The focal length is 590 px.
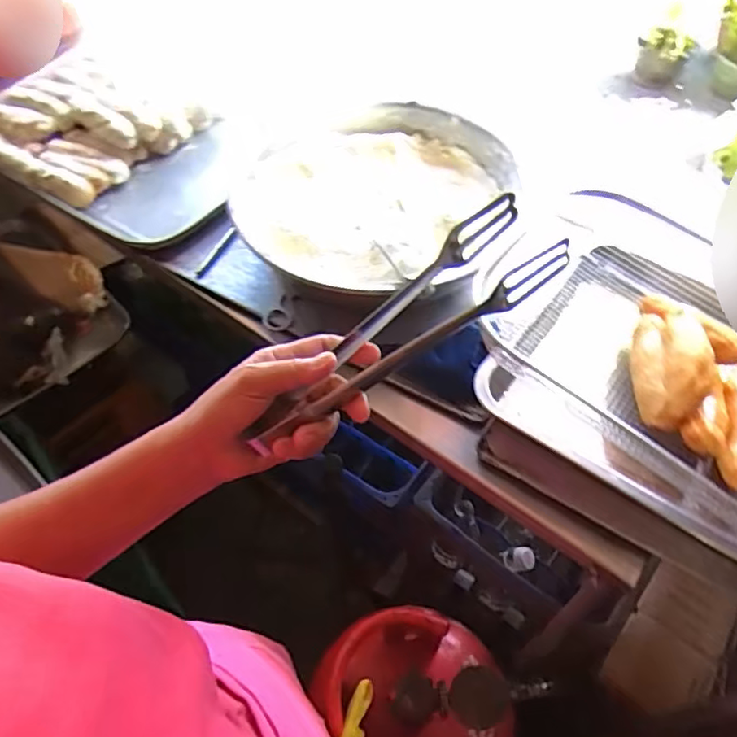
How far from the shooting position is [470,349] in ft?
1.886

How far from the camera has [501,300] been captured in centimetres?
38.0

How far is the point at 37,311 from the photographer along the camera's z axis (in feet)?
2.814

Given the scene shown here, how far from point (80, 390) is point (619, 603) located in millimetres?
914

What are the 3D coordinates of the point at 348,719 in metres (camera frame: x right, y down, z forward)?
(-0.023, 0.403, 0.680)

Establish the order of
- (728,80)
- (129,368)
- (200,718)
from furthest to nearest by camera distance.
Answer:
1. (728,80)
2. (129,368)
3. (200,718)

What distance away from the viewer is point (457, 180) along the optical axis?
0.716 metres

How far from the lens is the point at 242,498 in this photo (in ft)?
3.965

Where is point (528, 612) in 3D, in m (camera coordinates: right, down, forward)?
(0.240, 0.366, 0.890)

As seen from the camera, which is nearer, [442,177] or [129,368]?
[442,177]

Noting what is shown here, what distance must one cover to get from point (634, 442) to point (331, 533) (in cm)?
80.2

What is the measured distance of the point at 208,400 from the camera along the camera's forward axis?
1.194 ft

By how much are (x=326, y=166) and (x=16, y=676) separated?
60.3 cm

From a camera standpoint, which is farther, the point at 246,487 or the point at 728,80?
the point at 728,80

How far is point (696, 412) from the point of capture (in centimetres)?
51.7

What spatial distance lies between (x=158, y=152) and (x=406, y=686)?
0.745 m

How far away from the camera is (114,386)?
3.458 ft

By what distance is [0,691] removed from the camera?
0.714ft

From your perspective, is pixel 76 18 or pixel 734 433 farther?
pixel 76 18

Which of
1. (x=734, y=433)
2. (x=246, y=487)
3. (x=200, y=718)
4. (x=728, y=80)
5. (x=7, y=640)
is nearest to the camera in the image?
(x=7, y=640)

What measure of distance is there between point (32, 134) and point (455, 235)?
23.89 inches

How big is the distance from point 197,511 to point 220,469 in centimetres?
88.2

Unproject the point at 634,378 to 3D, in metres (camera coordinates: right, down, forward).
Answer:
(0.251, 0.010, 0.560)
